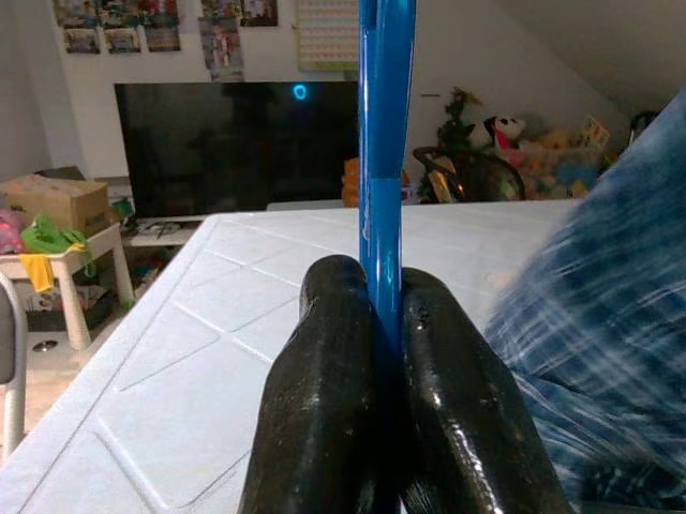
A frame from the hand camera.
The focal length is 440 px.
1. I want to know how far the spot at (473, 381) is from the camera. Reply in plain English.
Somewhere near 6.1 cm.
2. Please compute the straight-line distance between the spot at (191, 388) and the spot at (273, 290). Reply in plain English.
Best guess: 17.9 cm.
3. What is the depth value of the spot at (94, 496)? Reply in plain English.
It's roughly 21.9 cm from the lens.
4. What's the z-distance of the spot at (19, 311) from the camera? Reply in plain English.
It's roughly 63.7 cm from the lens.
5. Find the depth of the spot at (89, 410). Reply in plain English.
Somewhere near 28.1 cm.
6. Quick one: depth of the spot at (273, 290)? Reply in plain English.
Roughly 46.9 cm from the viewpoint.
